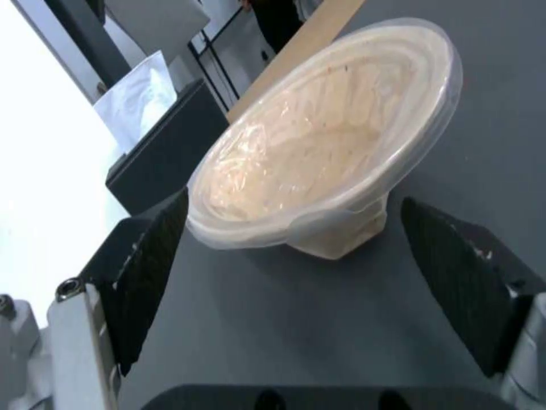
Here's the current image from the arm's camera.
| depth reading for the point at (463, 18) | 28 cm |
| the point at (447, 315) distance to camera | 10 cm |
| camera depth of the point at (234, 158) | 26 cm |
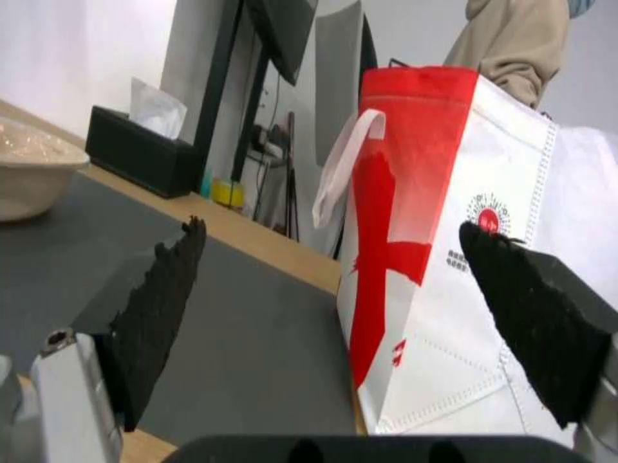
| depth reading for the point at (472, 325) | 31 cm |
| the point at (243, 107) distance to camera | 141 cm |
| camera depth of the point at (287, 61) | 137 cm |
